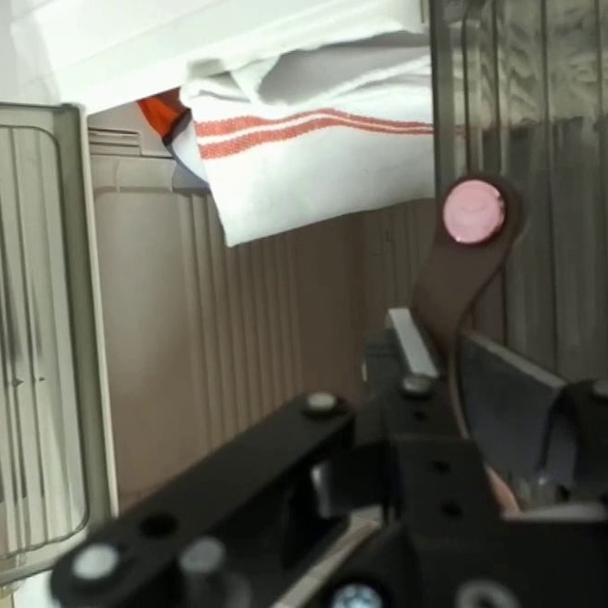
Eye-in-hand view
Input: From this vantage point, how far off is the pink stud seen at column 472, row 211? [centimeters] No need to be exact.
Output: 16
